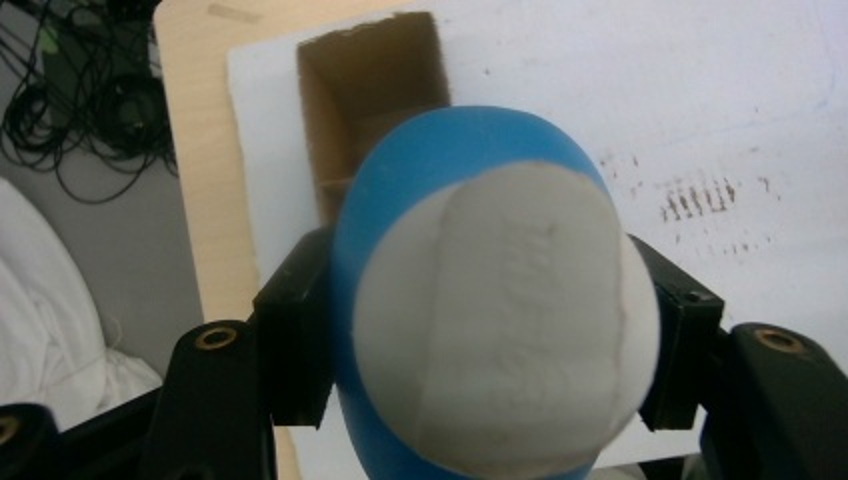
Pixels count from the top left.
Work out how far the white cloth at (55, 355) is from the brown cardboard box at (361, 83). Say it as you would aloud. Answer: one hundred thirty-six centimetres
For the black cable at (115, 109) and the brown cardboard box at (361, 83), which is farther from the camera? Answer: the black cable
